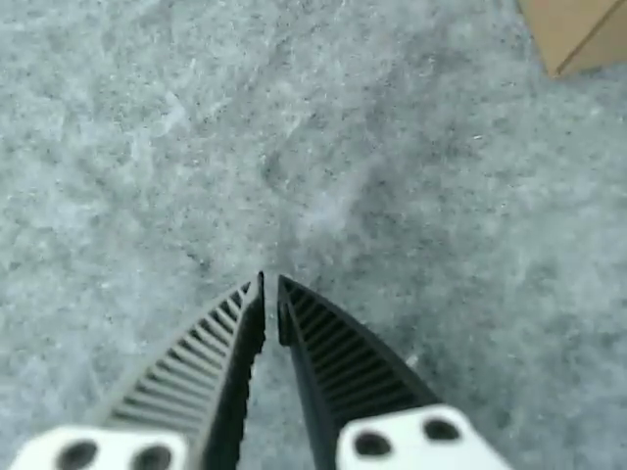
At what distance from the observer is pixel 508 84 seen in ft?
0.52

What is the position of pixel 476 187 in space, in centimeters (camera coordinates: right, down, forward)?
(5.7, -1.8, 15.2)

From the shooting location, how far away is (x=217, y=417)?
8.4 cm

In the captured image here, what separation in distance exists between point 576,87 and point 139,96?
0.16 m

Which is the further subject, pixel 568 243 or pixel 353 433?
pixel 568 243

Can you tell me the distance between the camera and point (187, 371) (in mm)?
95

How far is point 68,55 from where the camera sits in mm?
176

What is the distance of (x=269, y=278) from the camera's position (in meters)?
0.15

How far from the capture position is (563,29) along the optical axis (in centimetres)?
14.7

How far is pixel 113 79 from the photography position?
0.564 ft

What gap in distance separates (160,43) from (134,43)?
0.034 feet

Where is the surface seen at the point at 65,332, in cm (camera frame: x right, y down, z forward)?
(-8.6, 3.2, 15.4)

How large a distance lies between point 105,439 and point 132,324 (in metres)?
0.09

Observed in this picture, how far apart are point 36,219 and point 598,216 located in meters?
0.20

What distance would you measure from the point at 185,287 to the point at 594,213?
0.461 feet

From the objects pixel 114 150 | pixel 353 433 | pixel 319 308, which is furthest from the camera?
pixel 114 150

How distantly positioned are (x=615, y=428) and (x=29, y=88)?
239 mm

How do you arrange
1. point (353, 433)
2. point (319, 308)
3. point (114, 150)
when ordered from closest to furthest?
point (353, 433) < point (319, 308) < point (114, 150)

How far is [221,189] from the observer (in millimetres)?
160

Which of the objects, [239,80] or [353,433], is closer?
[353,433]

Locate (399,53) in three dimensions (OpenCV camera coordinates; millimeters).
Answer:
(32, -69, 164)

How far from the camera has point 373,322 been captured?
0.15 m

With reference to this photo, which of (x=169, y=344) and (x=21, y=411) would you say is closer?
(x=169, y=344)
